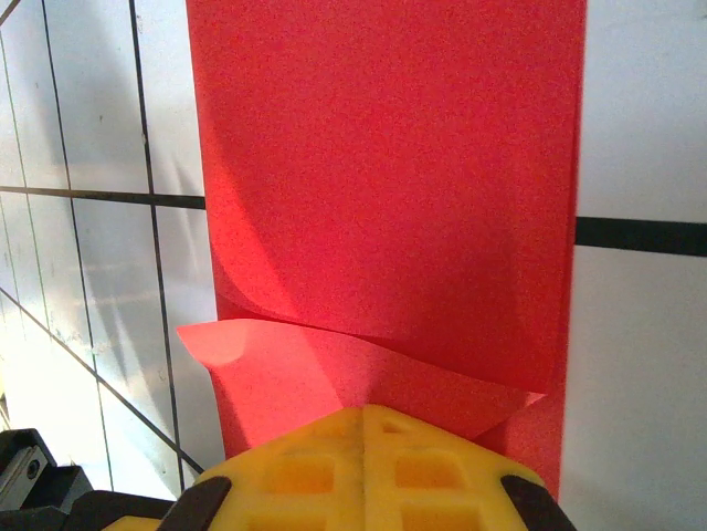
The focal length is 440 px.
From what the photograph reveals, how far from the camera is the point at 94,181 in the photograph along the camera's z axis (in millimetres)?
192

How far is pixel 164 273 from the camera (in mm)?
157

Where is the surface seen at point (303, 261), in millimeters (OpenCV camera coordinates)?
(-12, -2, 101)

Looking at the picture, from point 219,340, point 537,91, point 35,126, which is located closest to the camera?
point 537,91

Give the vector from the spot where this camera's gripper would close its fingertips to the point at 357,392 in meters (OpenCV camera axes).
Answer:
(-0.001, -0.008, 0.002)

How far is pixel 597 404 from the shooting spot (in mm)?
62

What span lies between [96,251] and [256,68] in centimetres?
15.1

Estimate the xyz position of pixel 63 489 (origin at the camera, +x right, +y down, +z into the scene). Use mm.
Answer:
(-104, 78, 154)

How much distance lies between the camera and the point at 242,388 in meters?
0.13

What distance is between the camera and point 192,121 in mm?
126

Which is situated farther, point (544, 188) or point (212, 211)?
point (212, 211)

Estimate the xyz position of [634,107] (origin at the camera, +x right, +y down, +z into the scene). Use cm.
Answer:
(3.5, -2.0, 5.4)

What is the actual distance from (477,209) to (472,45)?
2.5cm

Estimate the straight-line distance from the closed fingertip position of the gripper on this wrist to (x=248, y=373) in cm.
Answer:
4.5

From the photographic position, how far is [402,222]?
0.08 m

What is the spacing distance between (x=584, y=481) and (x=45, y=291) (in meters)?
0.34

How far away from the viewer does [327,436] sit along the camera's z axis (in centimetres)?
7.7

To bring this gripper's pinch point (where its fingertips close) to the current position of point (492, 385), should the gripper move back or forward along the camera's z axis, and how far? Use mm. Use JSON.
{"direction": "back", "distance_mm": 20}

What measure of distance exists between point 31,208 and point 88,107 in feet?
0.47

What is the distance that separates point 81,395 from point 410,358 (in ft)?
0.89

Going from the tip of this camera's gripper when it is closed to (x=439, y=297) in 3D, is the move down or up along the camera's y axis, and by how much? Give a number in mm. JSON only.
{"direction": "up", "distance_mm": 30}

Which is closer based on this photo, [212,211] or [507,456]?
[507,456]

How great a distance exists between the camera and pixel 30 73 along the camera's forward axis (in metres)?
0.23

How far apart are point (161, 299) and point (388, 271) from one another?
110 mm

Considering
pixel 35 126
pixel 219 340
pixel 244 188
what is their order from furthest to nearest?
pixel 35 126 → pixel 219 340 → pixel 244 188

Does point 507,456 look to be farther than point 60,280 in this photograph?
No

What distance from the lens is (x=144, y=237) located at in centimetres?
16.4
